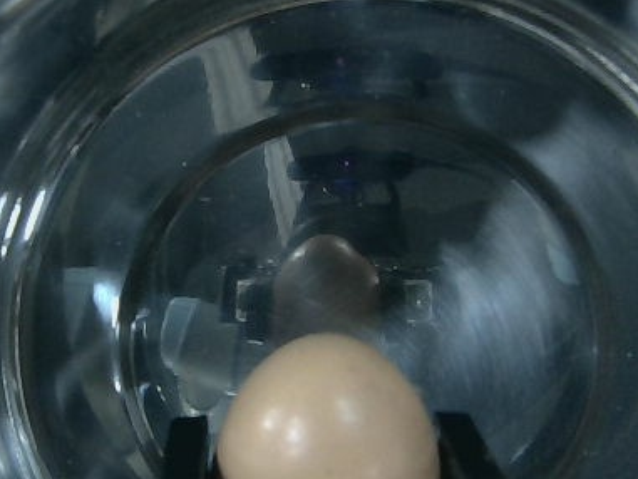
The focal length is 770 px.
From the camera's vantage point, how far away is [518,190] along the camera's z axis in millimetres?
197

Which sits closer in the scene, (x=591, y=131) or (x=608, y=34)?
(x=608, y=34)

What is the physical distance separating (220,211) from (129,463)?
0.067m

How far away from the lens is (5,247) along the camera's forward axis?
0.174 metres

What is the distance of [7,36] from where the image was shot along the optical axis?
0.440ft

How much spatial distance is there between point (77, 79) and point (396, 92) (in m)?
0.075

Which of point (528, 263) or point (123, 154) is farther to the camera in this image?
point (528, 263)

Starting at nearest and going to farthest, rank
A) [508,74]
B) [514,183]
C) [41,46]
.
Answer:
[41,46] < [508,74] < [514,183]

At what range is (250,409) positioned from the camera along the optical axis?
0.142 meters

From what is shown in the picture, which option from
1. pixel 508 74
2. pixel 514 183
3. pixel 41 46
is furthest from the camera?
pixel 514 183

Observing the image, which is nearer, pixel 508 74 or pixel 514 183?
pixel 508 74

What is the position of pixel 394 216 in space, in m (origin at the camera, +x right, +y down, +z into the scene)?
(0.020, -0.006, 0.204)

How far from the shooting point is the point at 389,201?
203 millimetres

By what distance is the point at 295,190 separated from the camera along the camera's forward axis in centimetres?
20.3

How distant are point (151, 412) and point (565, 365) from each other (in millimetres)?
106

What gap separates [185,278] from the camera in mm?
206

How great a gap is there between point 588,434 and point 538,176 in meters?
0.066

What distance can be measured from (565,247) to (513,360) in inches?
1.29

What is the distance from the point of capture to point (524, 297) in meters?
0.205

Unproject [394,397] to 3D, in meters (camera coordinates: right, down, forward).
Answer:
(0.013, 0.028, 0.144)

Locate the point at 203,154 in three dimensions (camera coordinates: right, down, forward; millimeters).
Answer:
(-29, -21, 194)

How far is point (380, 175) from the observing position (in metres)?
0.201

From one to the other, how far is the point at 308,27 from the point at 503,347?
0.098 metres
